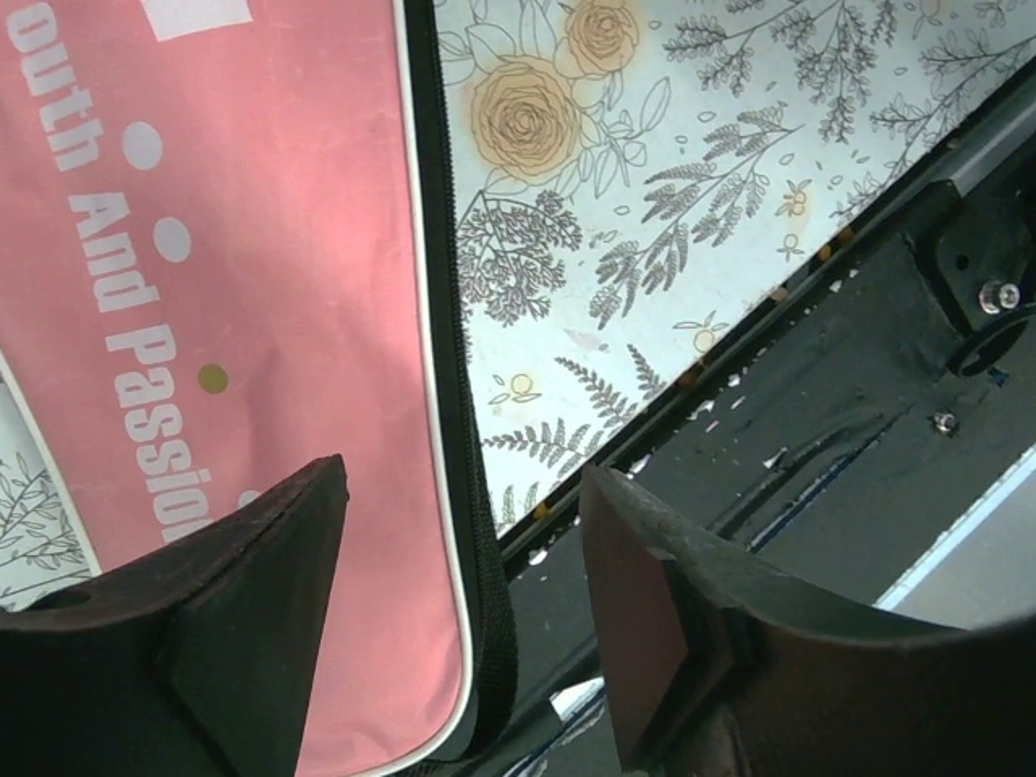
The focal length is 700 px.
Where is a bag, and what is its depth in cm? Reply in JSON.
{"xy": [144, 152], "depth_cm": 19.0}
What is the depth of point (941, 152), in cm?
27.7
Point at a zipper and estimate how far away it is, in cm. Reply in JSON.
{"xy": [478, 546], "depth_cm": 23.2}
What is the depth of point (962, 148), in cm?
27.9
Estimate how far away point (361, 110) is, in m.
0.199
